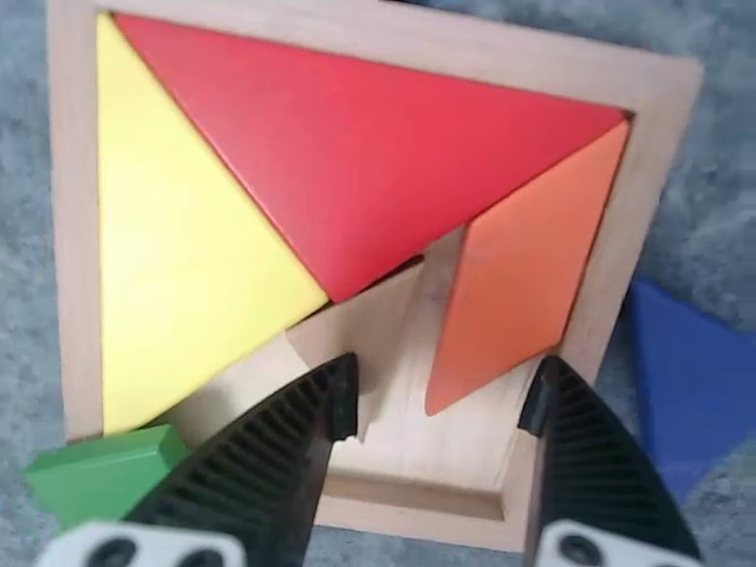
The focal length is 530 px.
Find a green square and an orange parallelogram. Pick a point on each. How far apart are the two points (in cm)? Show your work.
Green square: at (100, 471), depth ≈ 12.8 cm
Orange parallelogram: at (520, 266), depth ≈ 11.9 cm
Difference across the image ≈ 11.0 cm
Depth difference = 12.8 - 11.9 = 0.9 cm
Total distance = √(difference across the image² + depth difference²) = √(11.0² + 0.9²) = 11.0 cm
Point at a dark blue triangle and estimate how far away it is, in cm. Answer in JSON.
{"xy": [691, 378], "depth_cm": 12.6}
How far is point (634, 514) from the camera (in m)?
0.080
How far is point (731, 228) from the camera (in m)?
0.116
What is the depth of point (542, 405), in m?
0.110
